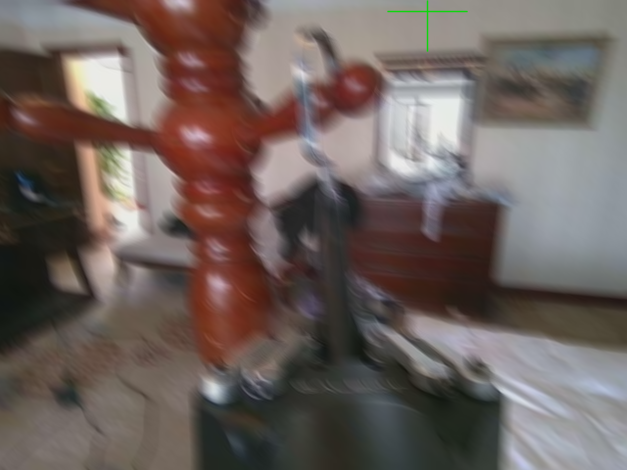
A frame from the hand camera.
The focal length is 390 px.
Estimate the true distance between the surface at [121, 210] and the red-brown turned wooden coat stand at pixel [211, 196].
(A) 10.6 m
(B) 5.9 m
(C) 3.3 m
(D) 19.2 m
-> B
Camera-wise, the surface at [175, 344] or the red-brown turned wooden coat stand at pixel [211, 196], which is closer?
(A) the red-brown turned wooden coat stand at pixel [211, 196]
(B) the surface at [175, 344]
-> A
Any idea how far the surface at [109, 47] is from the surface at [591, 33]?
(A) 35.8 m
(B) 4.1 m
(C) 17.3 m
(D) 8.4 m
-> B
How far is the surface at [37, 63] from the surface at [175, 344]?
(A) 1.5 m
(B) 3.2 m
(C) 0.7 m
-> B
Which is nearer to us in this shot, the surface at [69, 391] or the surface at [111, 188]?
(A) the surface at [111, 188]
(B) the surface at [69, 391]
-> B
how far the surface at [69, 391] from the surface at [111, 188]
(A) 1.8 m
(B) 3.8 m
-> B
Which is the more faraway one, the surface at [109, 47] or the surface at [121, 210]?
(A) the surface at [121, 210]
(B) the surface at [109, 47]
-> A
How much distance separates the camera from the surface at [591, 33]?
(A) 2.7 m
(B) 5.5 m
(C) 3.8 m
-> A
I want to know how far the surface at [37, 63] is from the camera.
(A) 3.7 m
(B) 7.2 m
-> A
